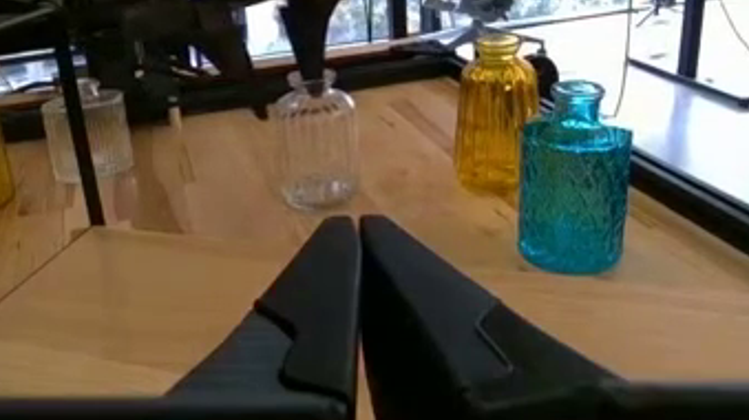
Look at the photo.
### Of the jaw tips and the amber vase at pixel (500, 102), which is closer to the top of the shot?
The amber vase at pixel (500, 102)

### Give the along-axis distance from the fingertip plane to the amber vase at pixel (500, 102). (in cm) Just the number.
40.8

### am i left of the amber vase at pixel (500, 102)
Yes

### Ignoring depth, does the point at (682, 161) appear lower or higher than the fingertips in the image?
Higher

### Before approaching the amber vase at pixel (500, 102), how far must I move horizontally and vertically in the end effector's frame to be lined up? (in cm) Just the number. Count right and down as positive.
14.4, 11.7

